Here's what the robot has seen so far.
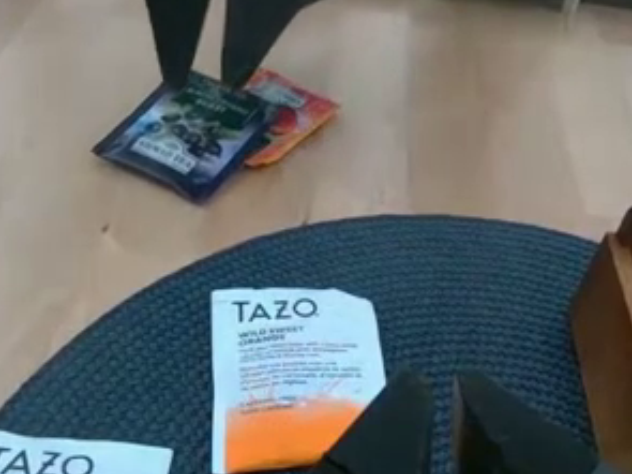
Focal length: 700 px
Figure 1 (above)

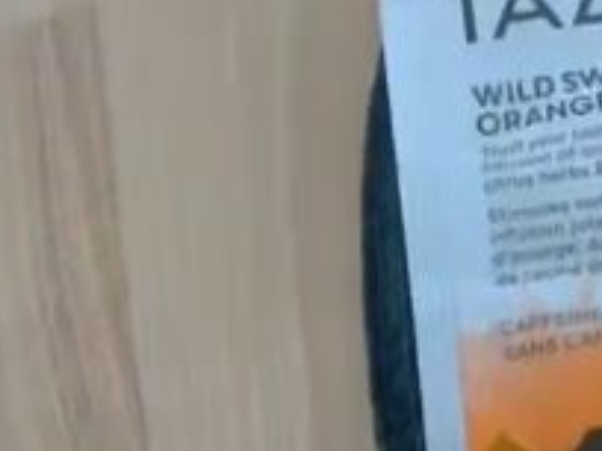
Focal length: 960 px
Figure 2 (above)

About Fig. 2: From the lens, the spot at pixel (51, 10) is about seventeen centimetres away.
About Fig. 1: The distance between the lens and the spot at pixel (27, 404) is twenty-five centimetres.
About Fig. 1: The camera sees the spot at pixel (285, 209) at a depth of thirty-four centimetres.
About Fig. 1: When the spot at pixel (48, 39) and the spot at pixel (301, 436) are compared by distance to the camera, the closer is the spot at pixel (301, 436).
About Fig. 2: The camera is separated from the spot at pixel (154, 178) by fifteen centimetres.
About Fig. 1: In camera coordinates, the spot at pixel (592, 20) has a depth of fifty-one centimetres.
